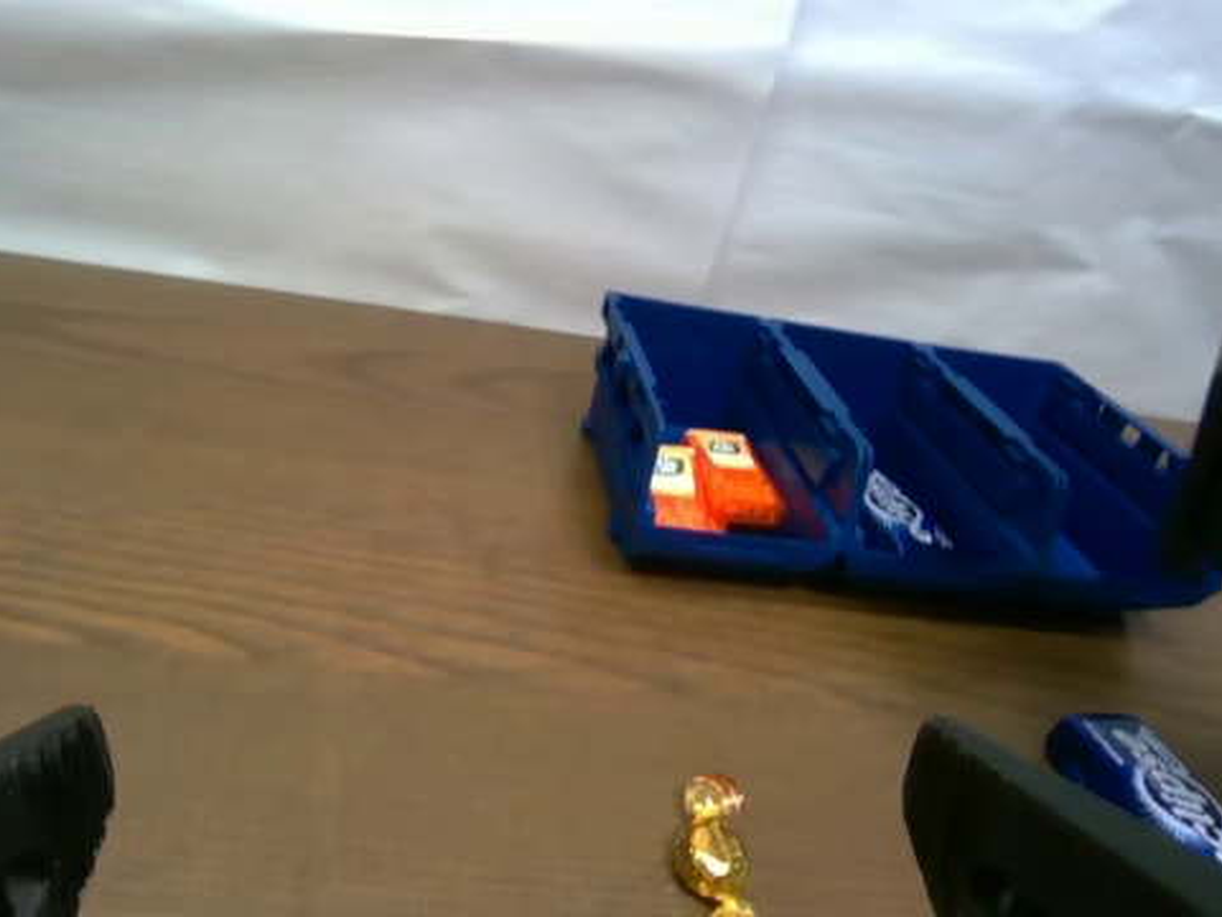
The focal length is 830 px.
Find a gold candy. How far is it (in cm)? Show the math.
Location: (709, 854)
Endpoints: (675, 850), (741, 844)
Size in the image = √((741 - 675)² + (850 - 844)²) = 66 px
Real size ≈ 2.1 cm
Depth = focal length × real size / size in the image = 830 × 2.1 / 66 = 26.4 cm
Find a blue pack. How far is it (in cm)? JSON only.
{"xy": [1111, 755], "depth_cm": 31.2}
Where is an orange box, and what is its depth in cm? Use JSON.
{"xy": [731, 482], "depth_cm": 40.5}
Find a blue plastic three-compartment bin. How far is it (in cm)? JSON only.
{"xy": [963, 434], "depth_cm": 43.8}
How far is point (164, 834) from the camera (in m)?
0.25
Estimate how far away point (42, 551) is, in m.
0.34
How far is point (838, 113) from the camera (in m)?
0.54
